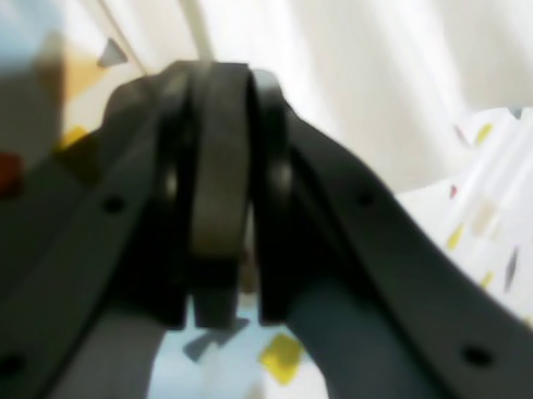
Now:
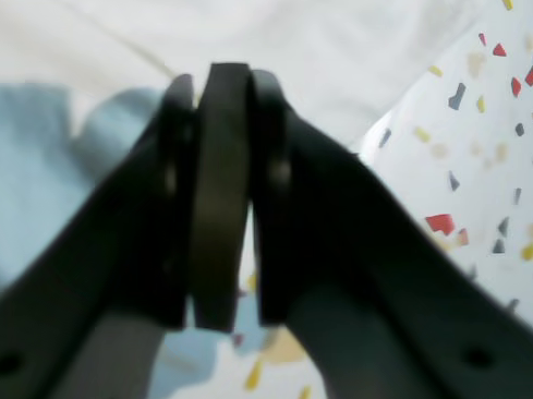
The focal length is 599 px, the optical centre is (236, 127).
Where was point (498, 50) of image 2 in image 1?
out of view
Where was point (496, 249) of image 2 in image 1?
out of view
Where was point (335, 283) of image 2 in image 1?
on the gripper
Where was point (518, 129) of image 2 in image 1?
out of view
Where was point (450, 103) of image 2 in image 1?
out of view
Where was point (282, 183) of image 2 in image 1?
on the gripper
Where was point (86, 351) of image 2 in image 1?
on the gripper
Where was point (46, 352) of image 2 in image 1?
on the gripper
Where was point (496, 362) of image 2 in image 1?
on the gripper
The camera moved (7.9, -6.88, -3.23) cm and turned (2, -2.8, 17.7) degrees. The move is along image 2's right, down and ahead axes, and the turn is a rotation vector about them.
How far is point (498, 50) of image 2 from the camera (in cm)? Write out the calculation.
In image 1: out of view, so can't triangulate
Depth ≈ 29.3 cm
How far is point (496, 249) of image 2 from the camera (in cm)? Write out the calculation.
In image 1: out of view, so can't triangulate
Depth ≈ 27.7 cm
